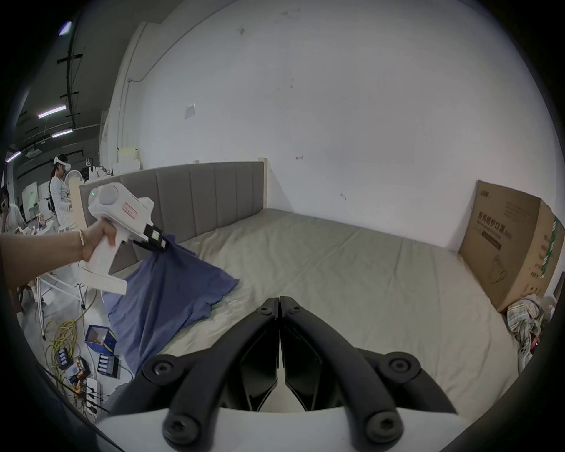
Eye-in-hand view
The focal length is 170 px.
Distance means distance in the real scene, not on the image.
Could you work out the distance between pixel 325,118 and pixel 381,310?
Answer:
I get 107.0 cm.
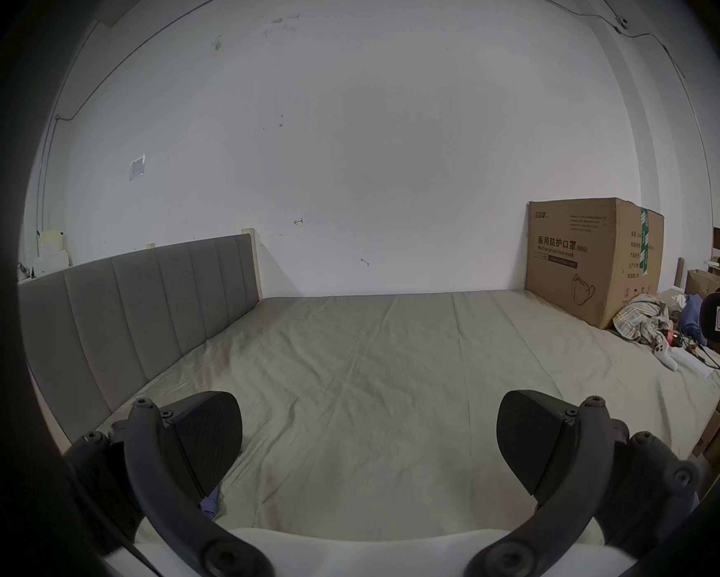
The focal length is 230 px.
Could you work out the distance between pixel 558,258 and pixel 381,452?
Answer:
I get 109.6 cm.
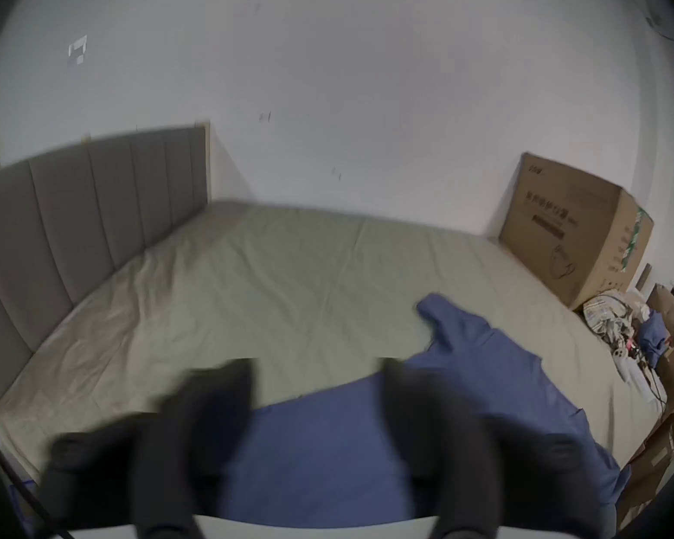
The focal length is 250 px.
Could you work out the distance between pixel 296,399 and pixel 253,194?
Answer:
I get 95.9 cm.
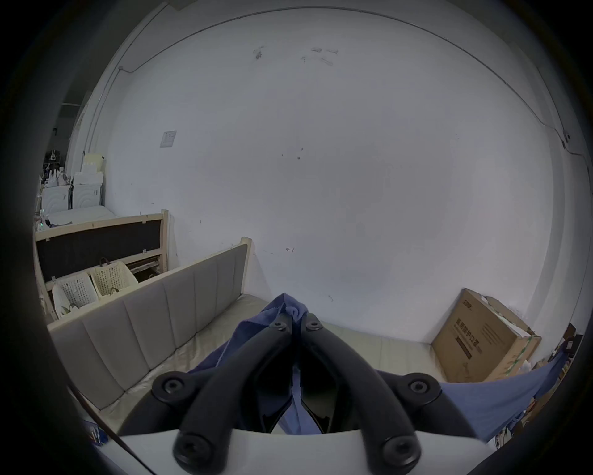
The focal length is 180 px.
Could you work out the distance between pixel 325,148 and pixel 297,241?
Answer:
I get 56.9 cm.
